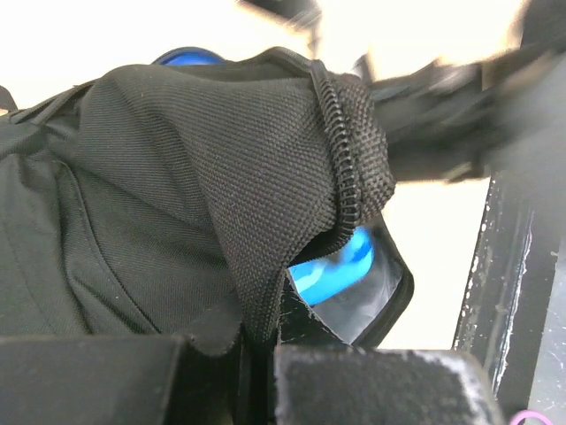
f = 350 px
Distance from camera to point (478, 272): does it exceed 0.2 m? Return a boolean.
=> true
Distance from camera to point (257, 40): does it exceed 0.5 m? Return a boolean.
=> false
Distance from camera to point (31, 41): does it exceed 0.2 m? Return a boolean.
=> true
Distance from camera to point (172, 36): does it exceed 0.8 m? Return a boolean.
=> false
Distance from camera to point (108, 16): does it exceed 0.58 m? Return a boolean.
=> false
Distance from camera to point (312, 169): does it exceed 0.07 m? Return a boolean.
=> true
